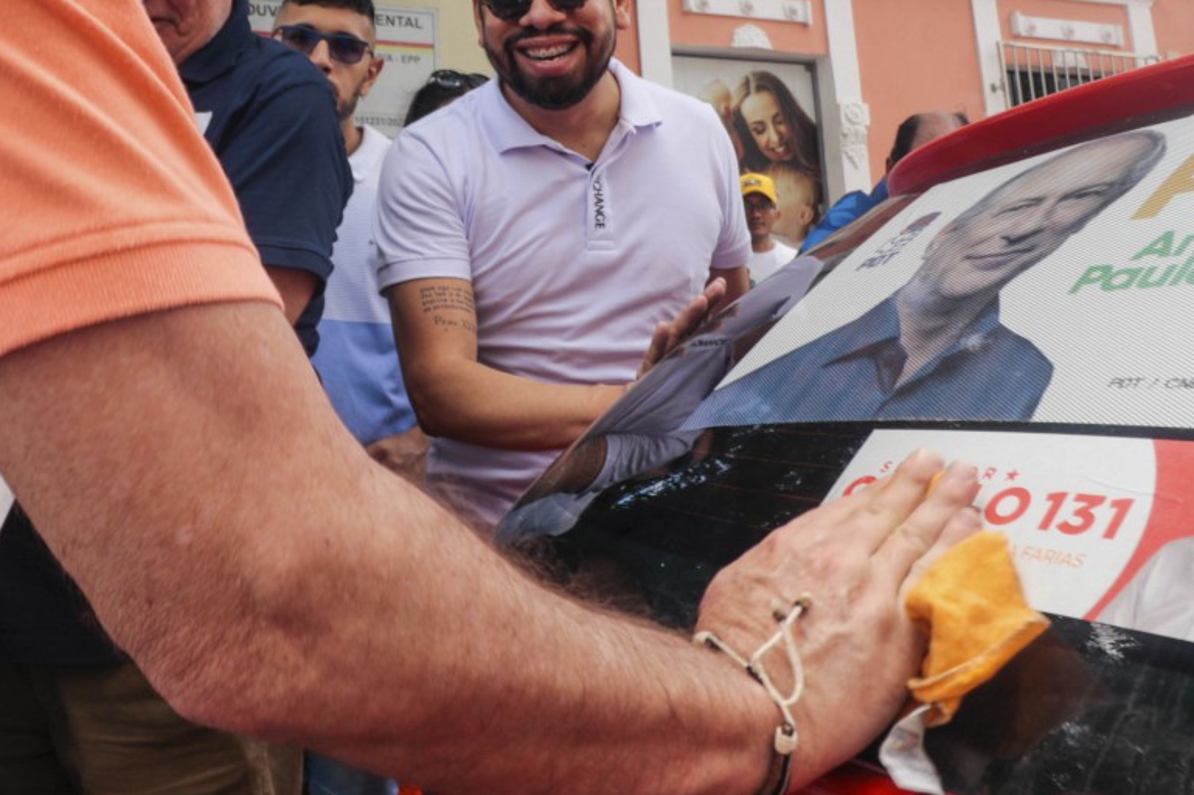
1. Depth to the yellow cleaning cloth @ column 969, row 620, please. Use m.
0.918
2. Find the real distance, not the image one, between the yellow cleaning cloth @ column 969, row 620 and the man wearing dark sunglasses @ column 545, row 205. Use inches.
60.7
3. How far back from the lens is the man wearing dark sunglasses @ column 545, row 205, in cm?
245.5
